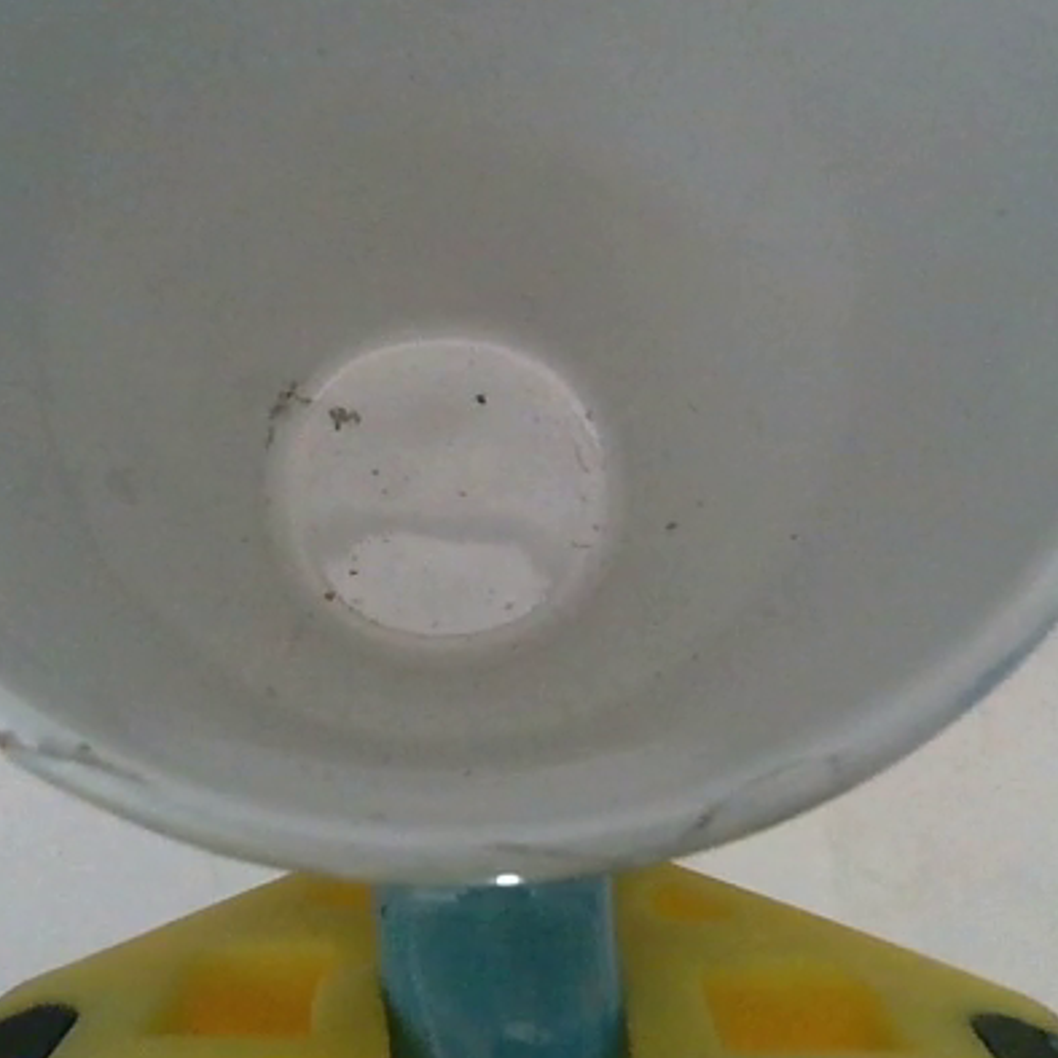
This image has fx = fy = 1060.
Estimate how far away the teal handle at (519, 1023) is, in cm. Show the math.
Actual size ≈ 1.4 cm
Edge pixels: (392, 1031), (625, 1017)
Size in the image = √((625 − 392)² + (1031 − 1017)²) = 233 px
Depth = focal length × actual size / size in the image = 1060 × 1.4 / 233 = 6.4 cm
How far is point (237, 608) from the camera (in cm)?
10.7
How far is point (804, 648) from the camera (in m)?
0.07
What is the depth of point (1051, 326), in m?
0.07
